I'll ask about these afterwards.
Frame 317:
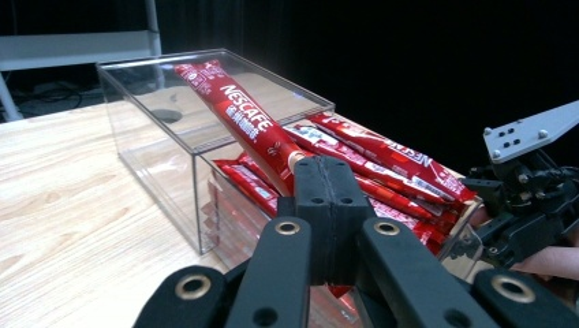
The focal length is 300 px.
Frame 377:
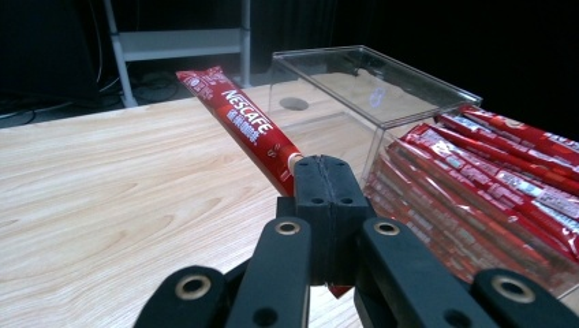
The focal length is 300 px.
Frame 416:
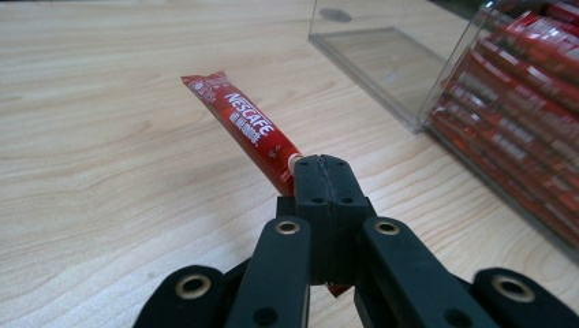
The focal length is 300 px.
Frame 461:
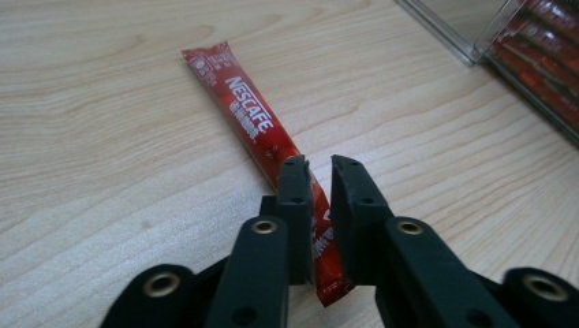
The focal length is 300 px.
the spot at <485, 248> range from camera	131 mm.
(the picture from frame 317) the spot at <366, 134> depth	246 mm.
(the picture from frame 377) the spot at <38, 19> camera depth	1100 mm.
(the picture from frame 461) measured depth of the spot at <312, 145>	148 mm.
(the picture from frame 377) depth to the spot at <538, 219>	193 mm.
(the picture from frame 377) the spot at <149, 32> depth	1571 mm.
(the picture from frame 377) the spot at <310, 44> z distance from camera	2206 mm.
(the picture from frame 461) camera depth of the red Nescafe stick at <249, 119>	124 mm.
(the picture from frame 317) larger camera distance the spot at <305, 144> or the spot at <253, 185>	The spot at <305, 144>.
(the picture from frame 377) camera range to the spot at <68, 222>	263 mm.
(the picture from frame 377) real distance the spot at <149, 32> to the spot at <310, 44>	1121 mm.
